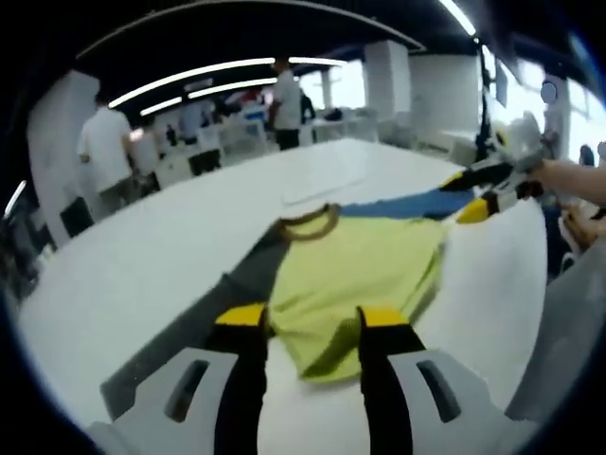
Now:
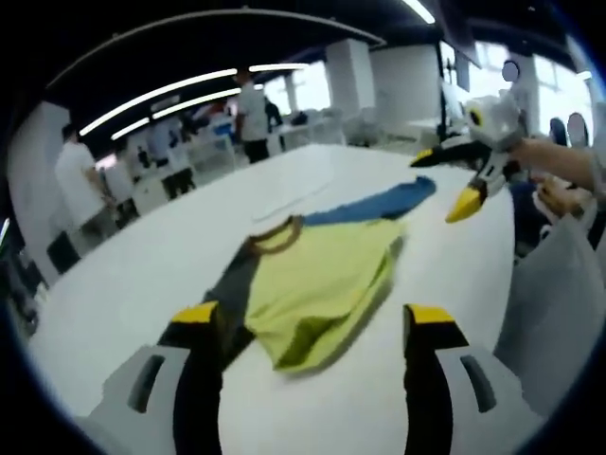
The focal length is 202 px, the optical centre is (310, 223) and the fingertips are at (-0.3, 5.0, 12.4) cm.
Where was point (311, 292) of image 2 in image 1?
[351, 287]
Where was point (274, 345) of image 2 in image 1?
[303, 348]
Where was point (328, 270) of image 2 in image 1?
[368, 266]
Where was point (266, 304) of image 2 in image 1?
[297, 296]
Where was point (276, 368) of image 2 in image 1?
[302, 377]
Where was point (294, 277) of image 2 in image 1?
[329, 269]
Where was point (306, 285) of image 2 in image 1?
[343, 280]
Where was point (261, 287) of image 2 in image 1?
[290, 276]
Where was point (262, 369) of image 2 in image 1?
[285, 376]
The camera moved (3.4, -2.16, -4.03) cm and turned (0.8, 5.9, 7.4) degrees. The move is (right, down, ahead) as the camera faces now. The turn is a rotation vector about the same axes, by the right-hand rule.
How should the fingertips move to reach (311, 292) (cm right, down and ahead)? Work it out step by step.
Match in image 1: (351, 287)
Lens distortion: too large to triangulate
Depth ≈ 28.9 cm
Right of the camera ≈ 0.1 cm
Down from the camera ≈ 10.3 cm
From the fingertips = (right, down, depth) - fingertips = (0.1, 10.3, 28.9) - (-0.3, 5.0, 12.4) = (0.4, 5.3, 16.5) cm
Is that point where the fingertips would close? no
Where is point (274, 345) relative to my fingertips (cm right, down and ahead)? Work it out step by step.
Match in image 1: (303, 348)
Lens distortion: too large to triangulate
Depth ≈ 21.7 cm
Right of the camera ≈ -4.6 cm
Down from the camera ≈ 15.4 cm
From the fingertips = (right, down, depth) - fingertips = (-4.6, 15.4, 21.7) - (-0.3, 5.0, 12.4) = (-4.3, 10.4, 9.3) cm
Is that point where the fingertips would close? no
